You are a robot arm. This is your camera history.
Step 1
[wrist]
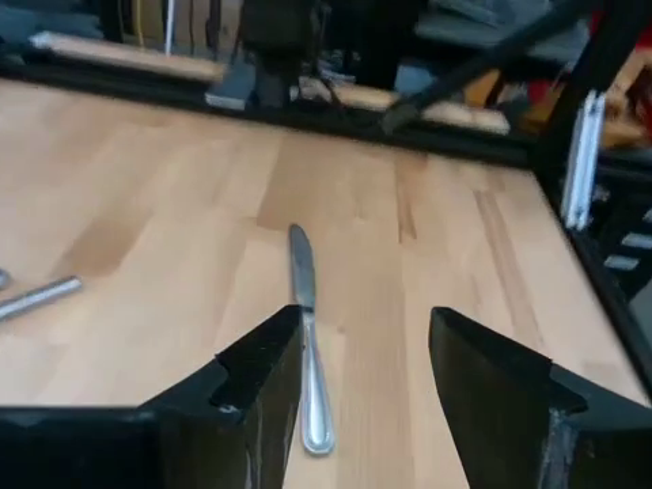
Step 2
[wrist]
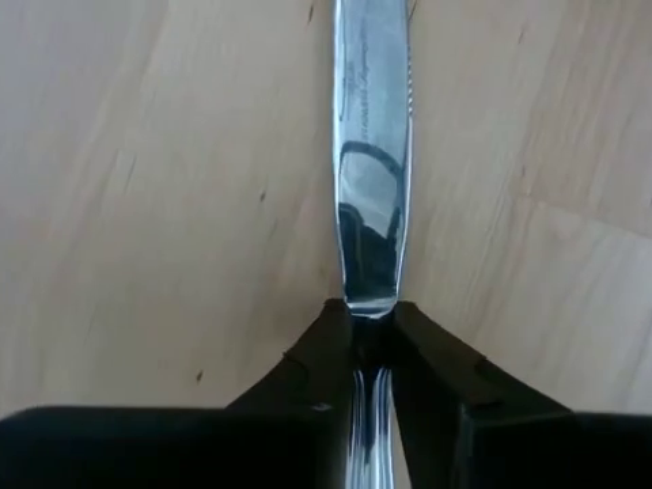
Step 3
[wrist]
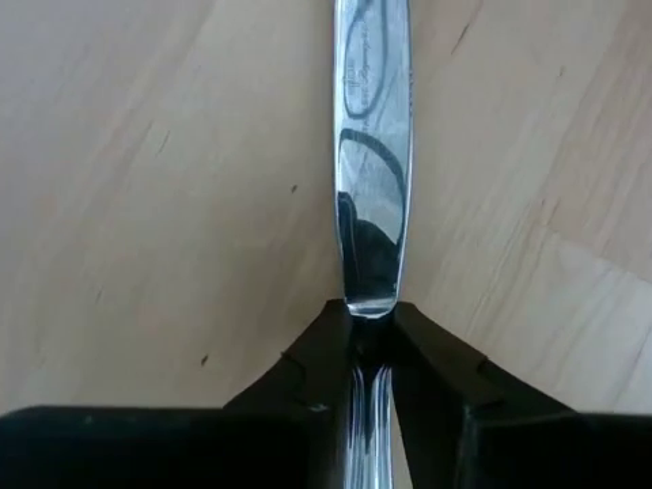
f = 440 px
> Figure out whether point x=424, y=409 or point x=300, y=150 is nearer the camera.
Point x=424, y=409
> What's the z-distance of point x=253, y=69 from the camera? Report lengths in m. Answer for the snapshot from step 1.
0.643 meters
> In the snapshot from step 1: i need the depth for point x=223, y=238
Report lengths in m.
0.393 meters
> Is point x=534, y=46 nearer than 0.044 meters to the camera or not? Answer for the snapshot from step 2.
No
